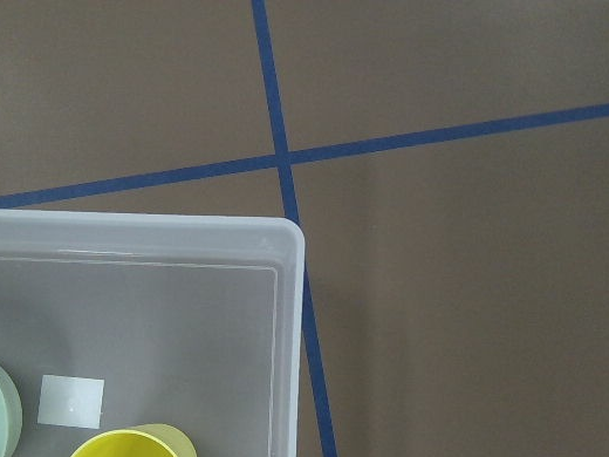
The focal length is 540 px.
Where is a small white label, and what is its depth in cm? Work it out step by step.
Pixel: (70, 401)
Edges: (40, 398), (101, 404)
Size in the image = sqrt((101 - 40)^2 + (404 - 398)^2) = 61 px
True size ≈ 4.5 cm
Depth = focal length * true size / size in the image = 540 * 4.5 / 61 = 39.8 cm
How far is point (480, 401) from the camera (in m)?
0.390
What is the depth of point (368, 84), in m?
0.414
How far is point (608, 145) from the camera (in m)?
0.405
